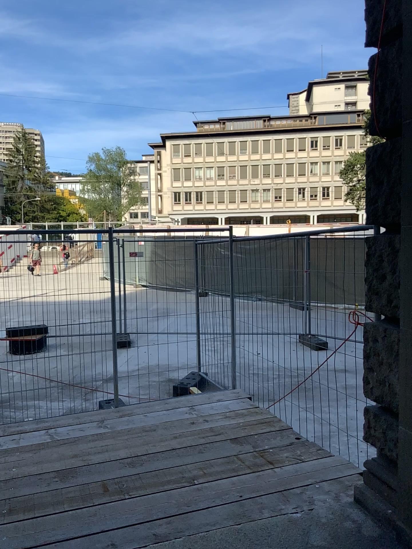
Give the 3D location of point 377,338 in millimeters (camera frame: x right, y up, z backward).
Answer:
(981, -400, -2594)

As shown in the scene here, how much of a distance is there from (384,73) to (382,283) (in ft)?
3.82

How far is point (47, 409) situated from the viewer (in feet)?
14.1

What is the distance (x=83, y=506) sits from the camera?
9.10 feet

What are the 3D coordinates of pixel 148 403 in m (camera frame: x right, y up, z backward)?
(-0.58, -1.37, -4.64)

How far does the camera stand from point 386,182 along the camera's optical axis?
251 centimetres

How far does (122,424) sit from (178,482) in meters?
1.12

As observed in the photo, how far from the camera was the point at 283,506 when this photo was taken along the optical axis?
276 centimetres

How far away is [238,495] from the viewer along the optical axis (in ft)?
9.41

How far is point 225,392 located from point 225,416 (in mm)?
814

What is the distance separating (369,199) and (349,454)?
2684 mm

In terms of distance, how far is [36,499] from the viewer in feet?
9.36

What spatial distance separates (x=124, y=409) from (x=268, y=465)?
5.48 feet

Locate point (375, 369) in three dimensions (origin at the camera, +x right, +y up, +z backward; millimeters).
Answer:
(974, -574, -2609)

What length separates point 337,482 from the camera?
9.85ft

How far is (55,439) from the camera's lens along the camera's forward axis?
371 cm

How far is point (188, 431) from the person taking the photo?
12.6 feet
